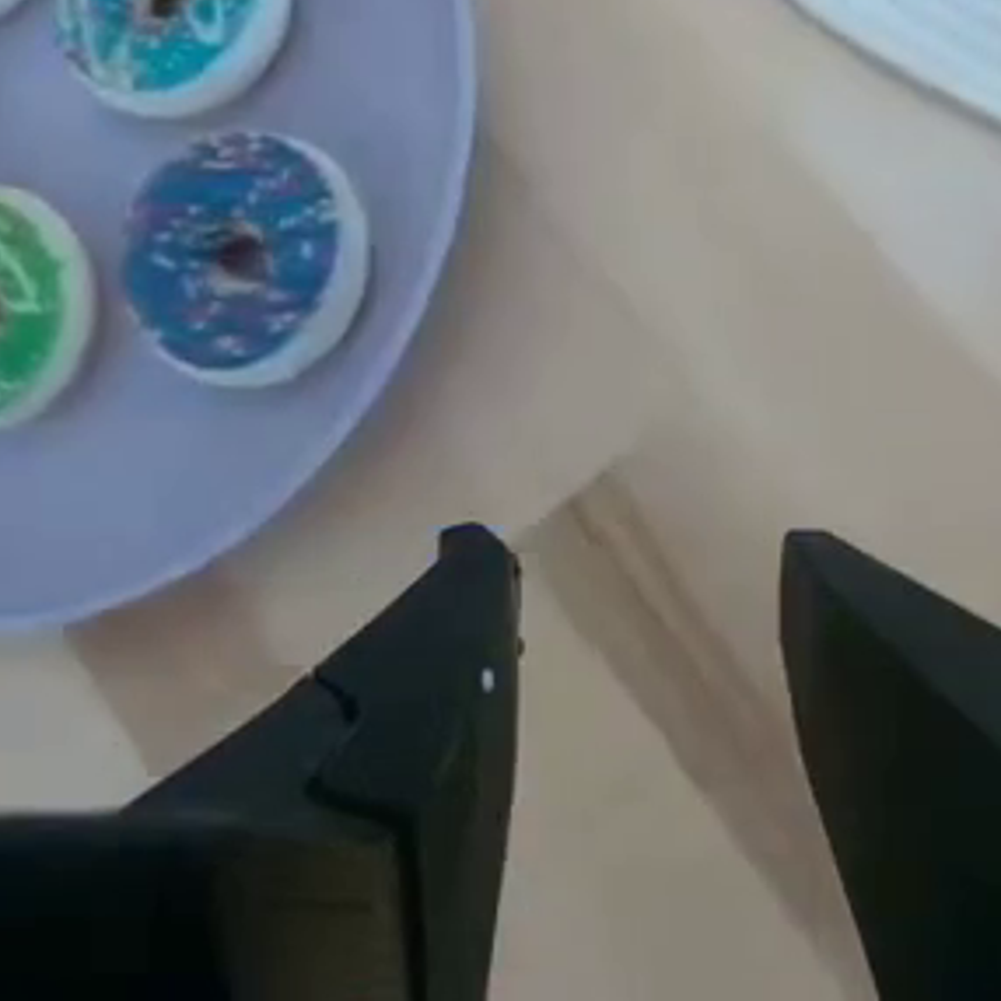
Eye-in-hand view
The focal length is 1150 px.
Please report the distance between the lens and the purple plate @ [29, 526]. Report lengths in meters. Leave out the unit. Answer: 0.222
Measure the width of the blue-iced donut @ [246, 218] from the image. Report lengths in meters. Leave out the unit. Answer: 0.048
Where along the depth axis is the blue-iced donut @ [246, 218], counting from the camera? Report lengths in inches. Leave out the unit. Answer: 8.4
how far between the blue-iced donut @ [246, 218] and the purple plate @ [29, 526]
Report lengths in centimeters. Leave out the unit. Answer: 7.4
